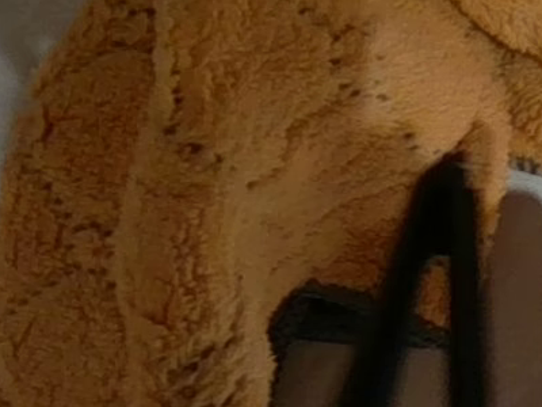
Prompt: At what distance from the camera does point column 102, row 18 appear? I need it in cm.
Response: approx. 17.6 cm

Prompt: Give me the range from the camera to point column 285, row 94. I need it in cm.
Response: approx. 12.5 cm

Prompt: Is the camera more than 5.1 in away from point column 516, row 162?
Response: yes

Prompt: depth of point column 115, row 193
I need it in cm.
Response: approx. 16.7 cm

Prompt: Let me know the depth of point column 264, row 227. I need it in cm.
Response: approx. 13.5 cm

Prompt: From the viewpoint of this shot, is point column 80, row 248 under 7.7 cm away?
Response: no

